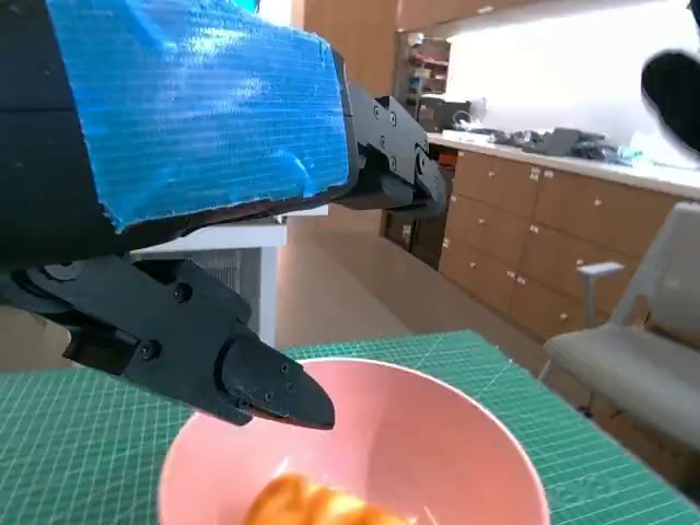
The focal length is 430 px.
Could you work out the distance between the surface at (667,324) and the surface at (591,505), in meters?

Estimated: 1.235 m.

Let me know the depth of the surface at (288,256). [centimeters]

253.2 cm.

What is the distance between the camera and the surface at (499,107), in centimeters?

It's 260.8 cm away.

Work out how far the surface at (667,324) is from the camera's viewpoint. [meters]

Roughly 1.287 m from the viewpoint.

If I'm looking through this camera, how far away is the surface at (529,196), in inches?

Looks like 78.6 in.

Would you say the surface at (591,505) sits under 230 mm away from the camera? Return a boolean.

false

